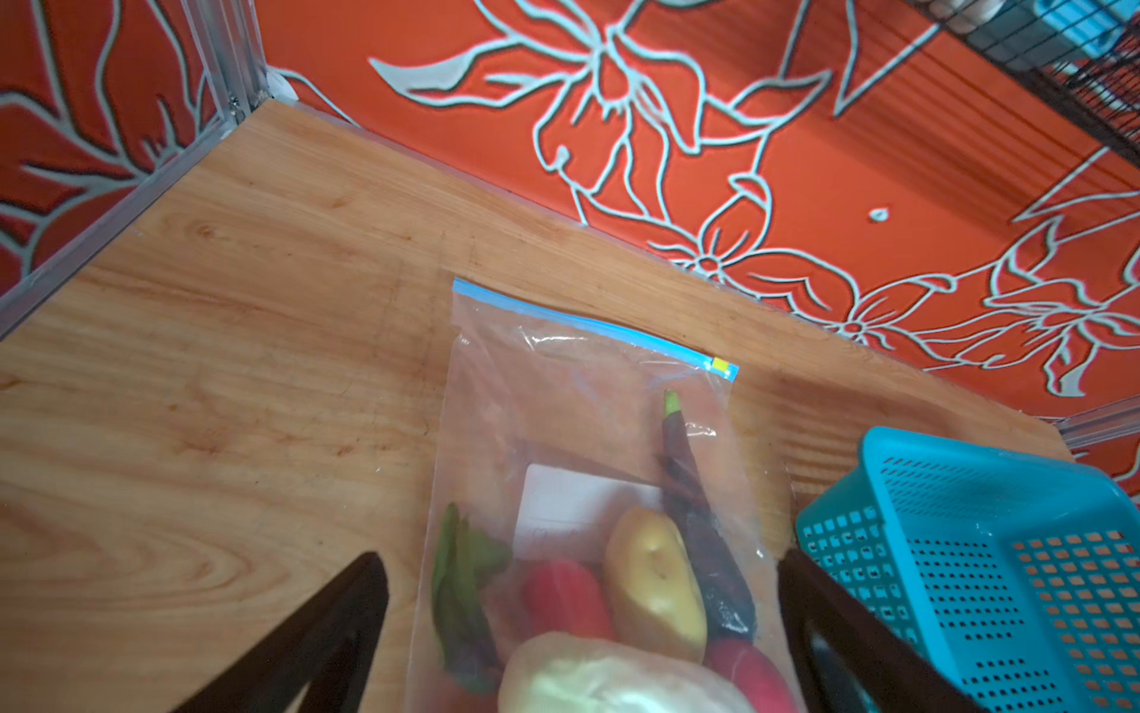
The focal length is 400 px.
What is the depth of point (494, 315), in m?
0.340
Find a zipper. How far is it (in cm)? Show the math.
Location: (585, 323)
Endpoints: (453, 284), (738, 372)
Size in pixels = sqrt((738 - 453)**2 + (372 - 284)**2) = 298 px
Real size ~ 27.2 cm
Depth = focal length * real size / size in pixels = 400 * 27.2 / 298 = 36.5 cm
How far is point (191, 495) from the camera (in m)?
0.212
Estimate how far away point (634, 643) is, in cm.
21.1
